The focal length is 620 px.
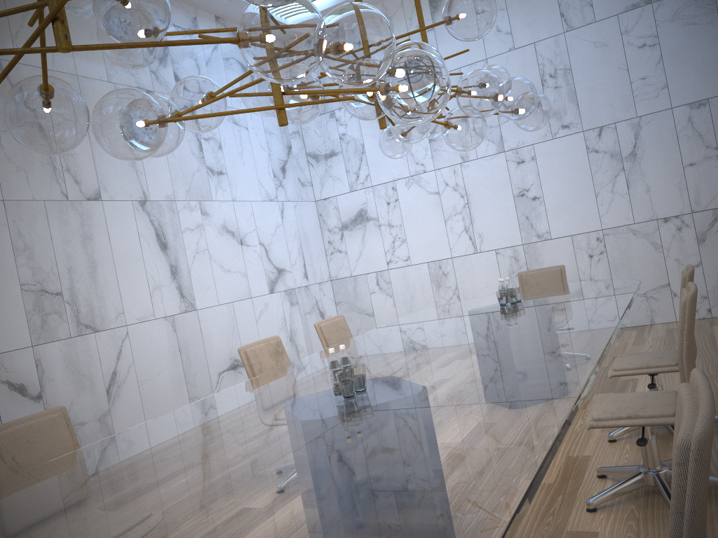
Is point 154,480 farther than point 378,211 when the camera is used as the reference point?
No

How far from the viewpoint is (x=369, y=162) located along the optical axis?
30.0ft

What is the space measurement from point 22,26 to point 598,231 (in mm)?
6642

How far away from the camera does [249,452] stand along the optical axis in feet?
6.97

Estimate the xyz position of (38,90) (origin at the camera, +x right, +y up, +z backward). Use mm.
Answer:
(-1100, 614, -2133)

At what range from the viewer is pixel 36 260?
5.39 metres

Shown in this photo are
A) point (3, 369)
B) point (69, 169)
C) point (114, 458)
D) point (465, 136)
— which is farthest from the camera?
point (69, 169)

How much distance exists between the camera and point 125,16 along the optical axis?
227 cm

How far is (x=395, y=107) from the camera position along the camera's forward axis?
2.29 m

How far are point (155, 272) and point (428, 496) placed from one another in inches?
221

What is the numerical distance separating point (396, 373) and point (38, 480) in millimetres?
1590

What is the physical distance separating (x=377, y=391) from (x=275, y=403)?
51cm

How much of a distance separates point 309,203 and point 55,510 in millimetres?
7771

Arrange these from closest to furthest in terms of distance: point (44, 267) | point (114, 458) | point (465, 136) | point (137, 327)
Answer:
point (114, 458), point (465, 136), point (44, 267), point (137, 327)

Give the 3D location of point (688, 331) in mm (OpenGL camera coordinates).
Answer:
(1446, -276, -2731)

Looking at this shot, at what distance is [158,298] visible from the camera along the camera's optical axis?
257 inches

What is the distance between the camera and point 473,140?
12.6 ft

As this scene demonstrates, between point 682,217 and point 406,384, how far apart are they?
5944 millimetres

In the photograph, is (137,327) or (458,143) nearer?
(458,143)

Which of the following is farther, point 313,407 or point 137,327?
point 137,327

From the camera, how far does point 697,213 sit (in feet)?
23.8

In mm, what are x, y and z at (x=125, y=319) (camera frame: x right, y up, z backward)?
(-2289, -492, -6105)

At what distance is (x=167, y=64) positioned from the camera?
7.23 meters
